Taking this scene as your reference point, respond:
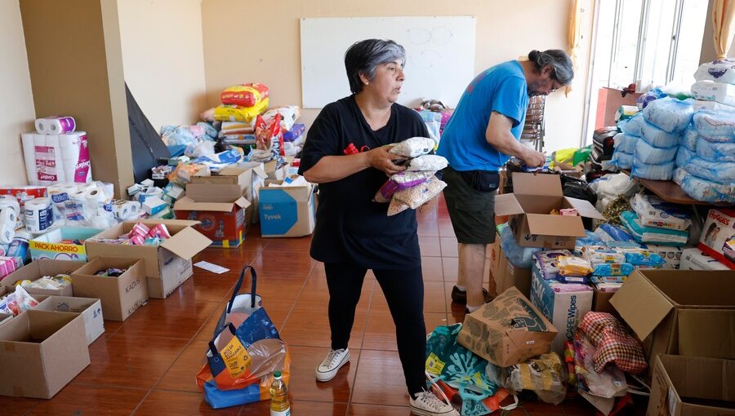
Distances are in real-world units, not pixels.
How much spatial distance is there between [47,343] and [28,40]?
2.48 metres

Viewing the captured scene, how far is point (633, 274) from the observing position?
209cm

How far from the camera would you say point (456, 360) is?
230 cm

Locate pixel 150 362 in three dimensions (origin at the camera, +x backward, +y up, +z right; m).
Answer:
(-2.41, -0.70, -0.98)

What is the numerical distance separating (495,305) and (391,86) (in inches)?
44.9

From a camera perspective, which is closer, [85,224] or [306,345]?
[306,345]

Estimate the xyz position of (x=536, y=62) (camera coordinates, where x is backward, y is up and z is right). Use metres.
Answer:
(-2.41, 0.66, 0.76)

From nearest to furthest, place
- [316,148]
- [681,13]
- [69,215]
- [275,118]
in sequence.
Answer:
[316,148]
[69,215]
[681,13]
[275,118]

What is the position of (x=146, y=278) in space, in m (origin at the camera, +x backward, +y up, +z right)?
(-3.01, -0.40, -1.24)

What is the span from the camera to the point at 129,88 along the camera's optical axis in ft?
15.9

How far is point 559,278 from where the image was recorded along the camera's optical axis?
2340 millimetres

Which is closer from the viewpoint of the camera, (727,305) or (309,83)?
(727,305)

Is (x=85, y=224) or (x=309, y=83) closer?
(x=85, y=224)

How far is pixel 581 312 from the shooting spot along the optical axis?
2260 mm

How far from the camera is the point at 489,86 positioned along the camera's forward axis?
241 cm

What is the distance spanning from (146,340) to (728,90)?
9.77 ft

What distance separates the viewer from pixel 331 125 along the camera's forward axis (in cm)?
178

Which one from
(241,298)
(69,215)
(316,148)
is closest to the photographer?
(316,148)

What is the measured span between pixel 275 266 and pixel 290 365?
4.20ft

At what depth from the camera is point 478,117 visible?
2.47 metres

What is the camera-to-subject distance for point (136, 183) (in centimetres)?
419

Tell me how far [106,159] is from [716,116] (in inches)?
144

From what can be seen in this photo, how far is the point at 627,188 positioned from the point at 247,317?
2219mm
